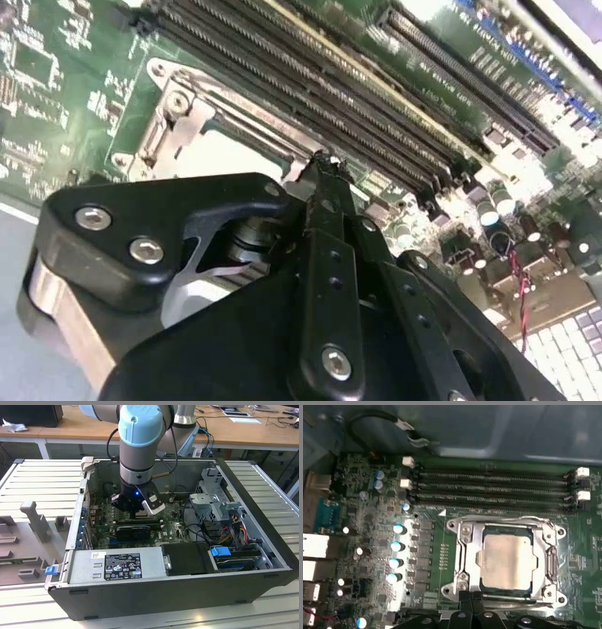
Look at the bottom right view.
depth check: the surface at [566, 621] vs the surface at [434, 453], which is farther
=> surface at [434, 453]
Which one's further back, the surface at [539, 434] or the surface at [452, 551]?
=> surface at [452, 551]
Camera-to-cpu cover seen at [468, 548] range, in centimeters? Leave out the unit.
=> 17.9
